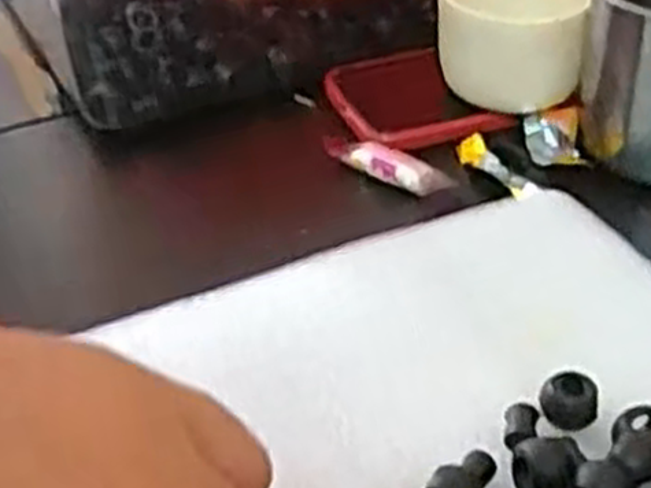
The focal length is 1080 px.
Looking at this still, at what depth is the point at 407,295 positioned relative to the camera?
37.3cm

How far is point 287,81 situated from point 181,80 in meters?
0.05

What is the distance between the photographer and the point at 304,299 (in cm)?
37.2

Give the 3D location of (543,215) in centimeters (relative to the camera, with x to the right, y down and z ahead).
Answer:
(8.4, -1.1, 41.4)

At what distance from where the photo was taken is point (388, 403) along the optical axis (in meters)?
0.33

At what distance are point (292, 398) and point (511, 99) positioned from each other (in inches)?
7.61

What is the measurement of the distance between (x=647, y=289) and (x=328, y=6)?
25.0 cm

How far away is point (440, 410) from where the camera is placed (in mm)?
325

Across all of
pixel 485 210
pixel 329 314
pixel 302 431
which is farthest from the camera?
pixel 485 210

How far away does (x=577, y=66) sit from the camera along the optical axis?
0.45m

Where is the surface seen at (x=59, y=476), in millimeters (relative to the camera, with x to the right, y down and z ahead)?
(-39, 34, 160)

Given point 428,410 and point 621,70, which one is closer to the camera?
point 428,410

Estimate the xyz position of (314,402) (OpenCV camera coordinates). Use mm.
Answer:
(-3, 49, 334)

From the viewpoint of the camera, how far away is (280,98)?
499 millimetres

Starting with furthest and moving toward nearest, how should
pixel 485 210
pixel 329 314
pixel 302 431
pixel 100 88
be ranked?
pixel 100 88 > pixel 485 210 > pixel 329 314 > pixel 302 431

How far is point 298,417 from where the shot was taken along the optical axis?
0.33 meters

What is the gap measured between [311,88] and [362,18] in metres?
0.06

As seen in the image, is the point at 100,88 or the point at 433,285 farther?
the point at 100,88

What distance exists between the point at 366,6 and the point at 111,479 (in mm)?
415

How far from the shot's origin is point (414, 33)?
52.7 centimetres

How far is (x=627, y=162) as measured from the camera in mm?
437

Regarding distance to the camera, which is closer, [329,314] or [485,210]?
[329,314]

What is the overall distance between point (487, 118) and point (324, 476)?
0.21 metres
